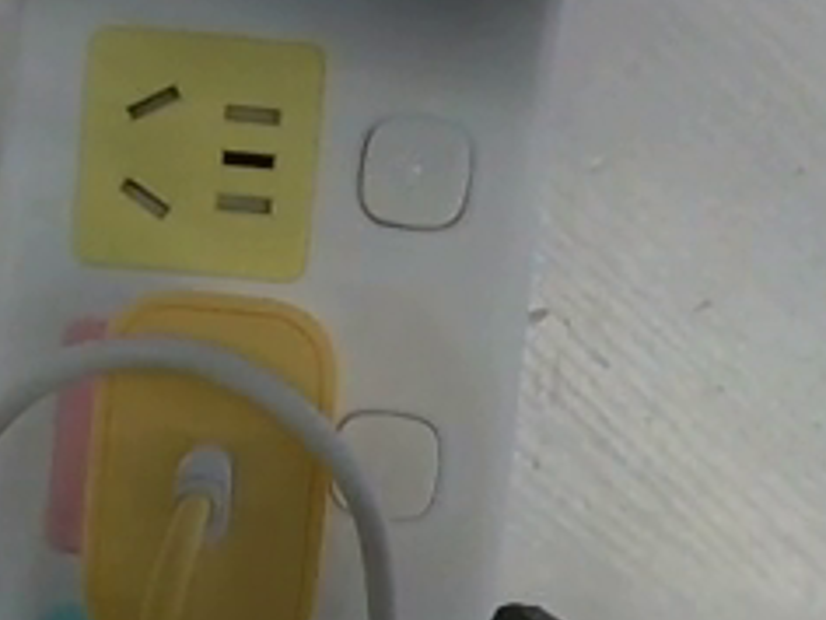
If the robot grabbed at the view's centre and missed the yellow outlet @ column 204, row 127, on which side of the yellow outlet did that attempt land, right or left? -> right
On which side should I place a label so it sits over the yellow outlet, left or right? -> left
